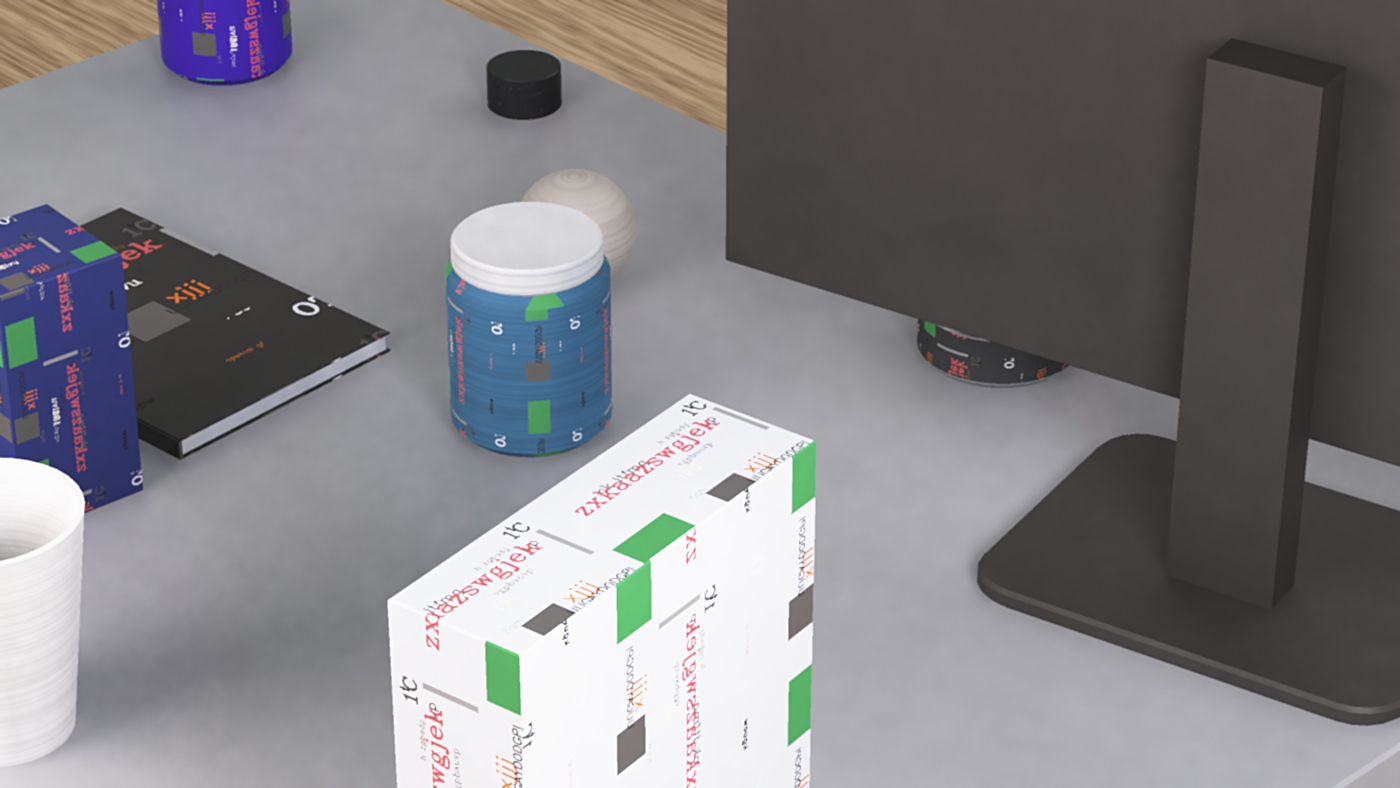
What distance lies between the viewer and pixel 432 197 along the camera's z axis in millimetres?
2065

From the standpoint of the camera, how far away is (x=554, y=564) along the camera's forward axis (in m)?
1.312

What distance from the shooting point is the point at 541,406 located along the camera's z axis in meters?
1.796

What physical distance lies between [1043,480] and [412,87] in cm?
57.2

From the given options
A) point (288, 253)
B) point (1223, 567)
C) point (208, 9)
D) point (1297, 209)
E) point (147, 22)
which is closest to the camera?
point (1297, 209)

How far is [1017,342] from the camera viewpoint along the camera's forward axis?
1730mm

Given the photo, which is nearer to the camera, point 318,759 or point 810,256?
point 318,759

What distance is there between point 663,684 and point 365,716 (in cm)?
30.9

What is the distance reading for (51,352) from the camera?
1.718 m

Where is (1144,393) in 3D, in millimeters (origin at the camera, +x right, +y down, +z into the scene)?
(232, 0, 1874)

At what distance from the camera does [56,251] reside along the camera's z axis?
1724 millimetres

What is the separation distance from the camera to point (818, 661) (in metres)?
1.662

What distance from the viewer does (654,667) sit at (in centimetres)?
134.0

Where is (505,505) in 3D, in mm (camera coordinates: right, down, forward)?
(-96, 55, 1778)

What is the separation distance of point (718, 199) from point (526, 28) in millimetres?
2285

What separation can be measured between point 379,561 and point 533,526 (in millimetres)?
412

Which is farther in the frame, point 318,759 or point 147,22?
point 147,22
